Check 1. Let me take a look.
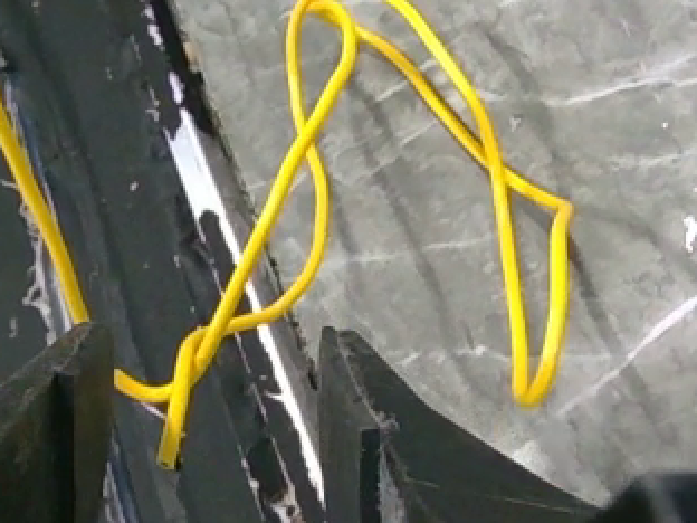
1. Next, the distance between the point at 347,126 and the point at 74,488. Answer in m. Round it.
0.15 m.
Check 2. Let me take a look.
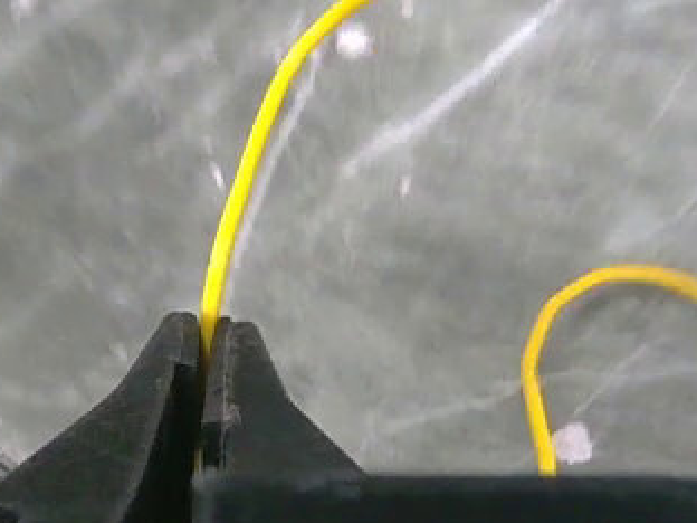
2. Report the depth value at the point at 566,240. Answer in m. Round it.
0.23 m.
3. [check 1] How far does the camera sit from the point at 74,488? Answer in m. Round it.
0.11 m.
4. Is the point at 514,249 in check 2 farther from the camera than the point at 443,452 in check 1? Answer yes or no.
Yes.
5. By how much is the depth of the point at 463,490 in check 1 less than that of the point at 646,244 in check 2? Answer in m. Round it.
0.14 m.
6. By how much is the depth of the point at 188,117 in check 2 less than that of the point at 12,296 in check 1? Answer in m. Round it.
0.06 m.
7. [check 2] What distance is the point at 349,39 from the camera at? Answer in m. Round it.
0.24 m.
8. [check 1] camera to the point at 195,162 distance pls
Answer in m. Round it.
0.27 m.
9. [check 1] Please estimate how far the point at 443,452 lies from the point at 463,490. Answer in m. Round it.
0.01 m.
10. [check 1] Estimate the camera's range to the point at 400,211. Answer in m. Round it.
0.23 m.
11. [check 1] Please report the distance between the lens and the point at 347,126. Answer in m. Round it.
0.24 m.
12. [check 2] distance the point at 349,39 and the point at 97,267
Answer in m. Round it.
0.08 m.
